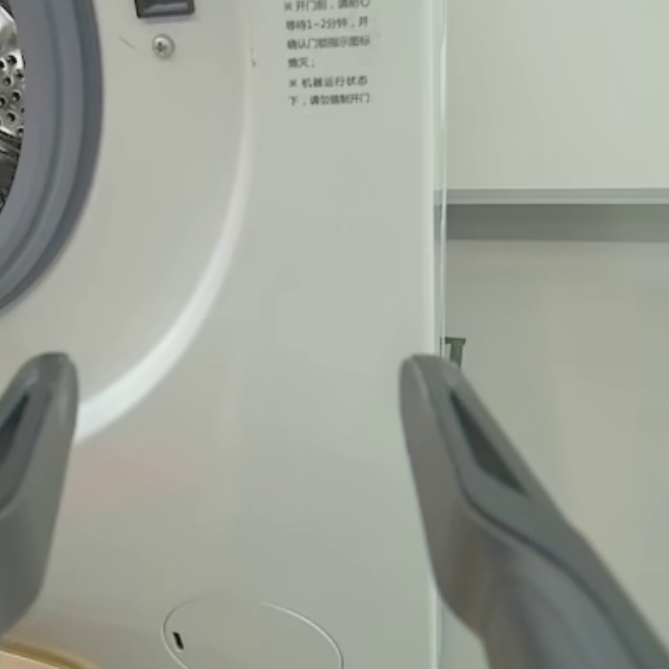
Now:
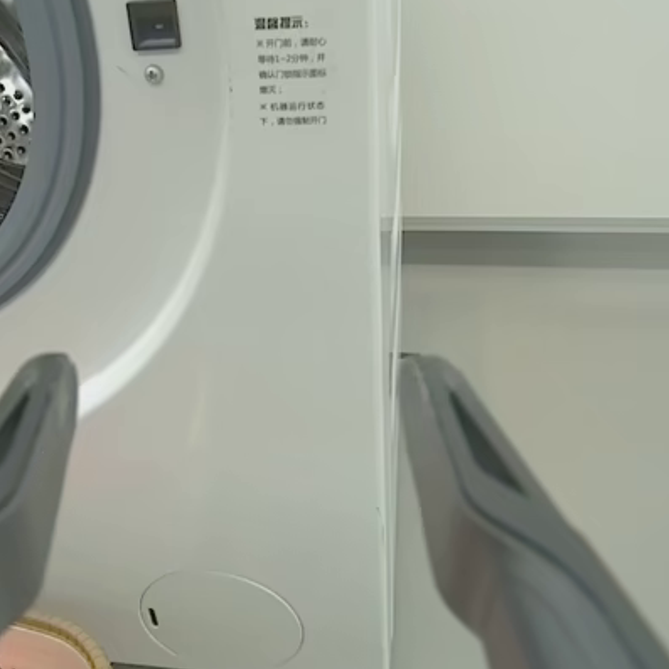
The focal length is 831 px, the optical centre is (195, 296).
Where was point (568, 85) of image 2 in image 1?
[629, 44]
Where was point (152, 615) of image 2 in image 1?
[177, 639]
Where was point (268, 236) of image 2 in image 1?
[301, 234]
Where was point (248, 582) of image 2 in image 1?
[281, 607]
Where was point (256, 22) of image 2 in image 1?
out of view
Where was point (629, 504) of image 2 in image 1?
out of view
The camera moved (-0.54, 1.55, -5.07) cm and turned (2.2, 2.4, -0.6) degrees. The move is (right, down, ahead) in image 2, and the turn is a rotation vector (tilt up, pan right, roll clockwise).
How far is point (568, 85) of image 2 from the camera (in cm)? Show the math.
Match in image 1: (629, 44)
Lens distortion: too large to triangulate
Estimated depth ~ 85.9 cm
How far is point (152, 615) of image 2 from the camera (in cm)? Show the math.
Match in image 1: (177, 639)
Lens distortion: small
Without the rotation = (177, 639) rotated by (-2.2, -2.4, 0.6) degrees = (138, 677)
Parallax in y = 677 - 615 = 62 px
Pixels from centre = 677 - 296 = 381 px
Depth = (focal length * move down - pixels from centre * move ahead) / parallax = (831 * 1.55 - 381 * (-5.07)) / 62 = (1288.05 - (-1931.67)) / 62 = 3219.72 / 62 = 51.9 cm
